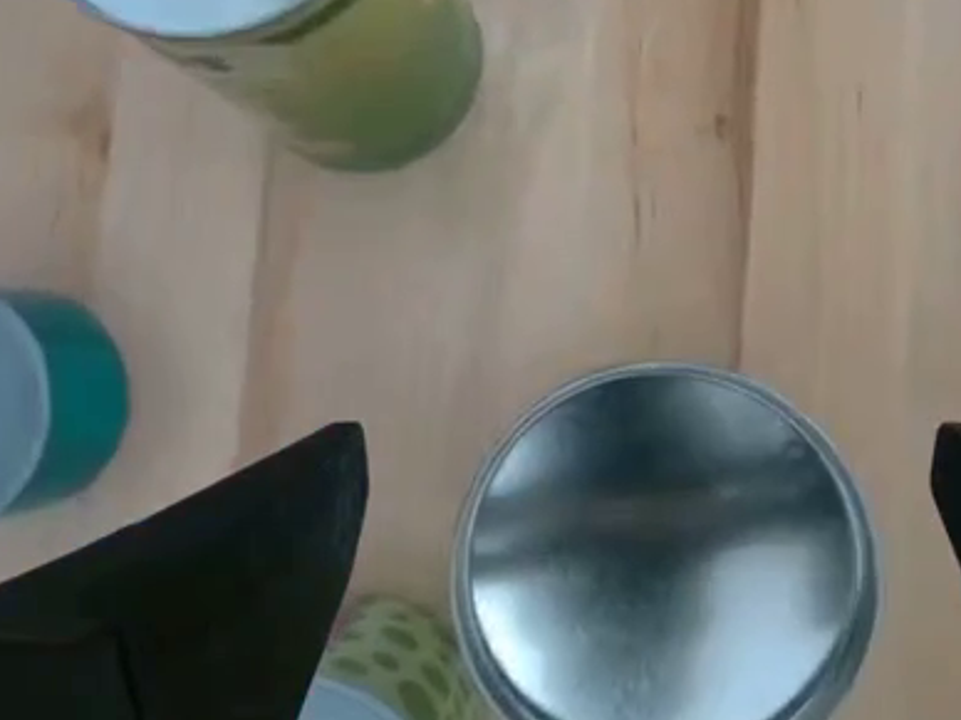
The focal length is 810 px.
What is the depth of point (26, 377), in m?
0.199
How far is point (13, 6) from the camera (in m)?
0.233
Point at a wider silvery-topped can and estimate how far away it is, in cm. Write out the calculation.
Pixel: (667, 567)
Opposite edges: (454, 559), (873, 559)
Apparent size = 873 - 454 = 419 px
Real size ≈ 6.7 cm
Distance = focal length · real size / apparent size = 810 · 6.7 / 419 = 13.0 cm
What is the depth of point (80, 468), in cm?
21.3
